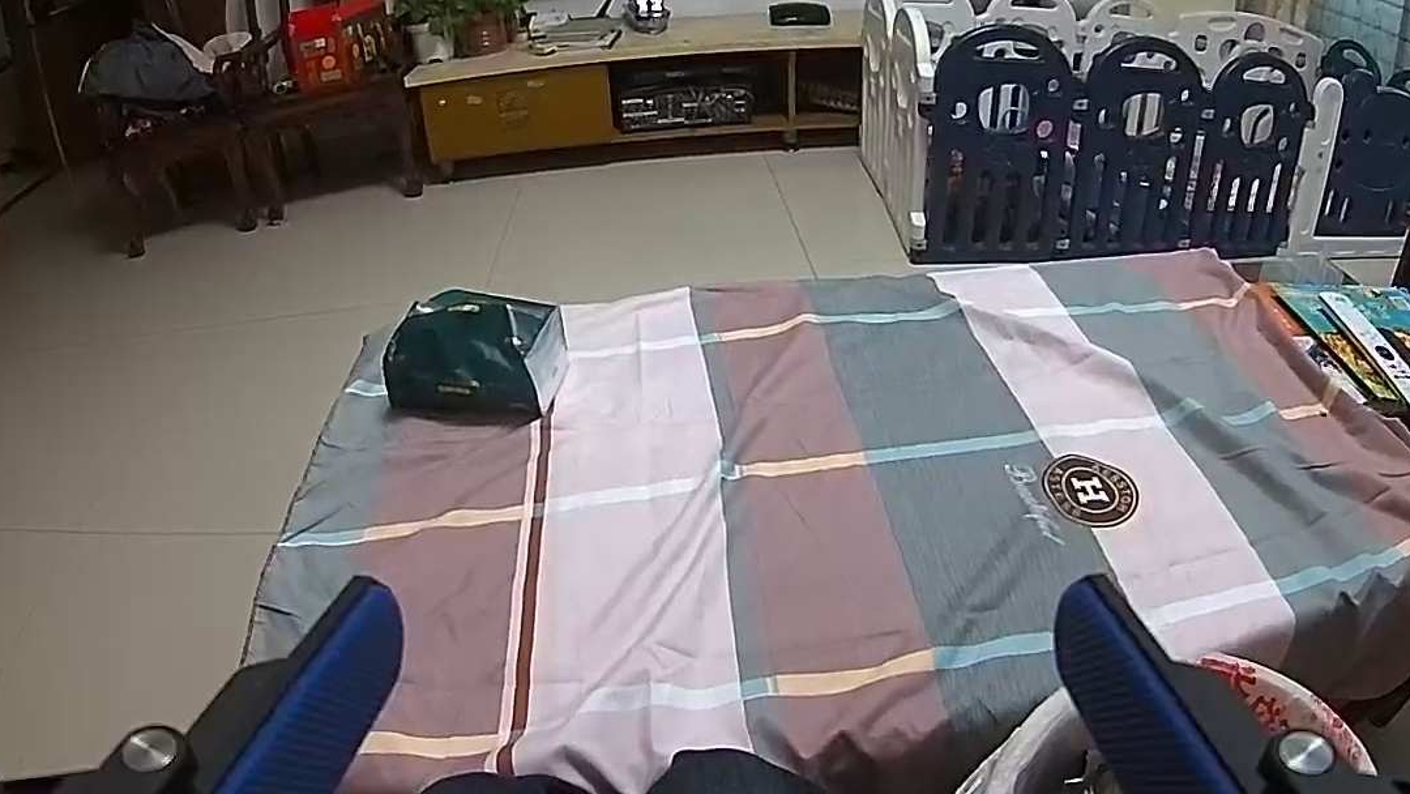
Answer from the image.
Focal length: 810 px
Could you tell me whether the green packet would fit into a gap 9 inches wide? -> yes
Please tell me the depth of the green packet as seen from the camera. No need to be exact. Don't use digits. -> twenty-seven inches
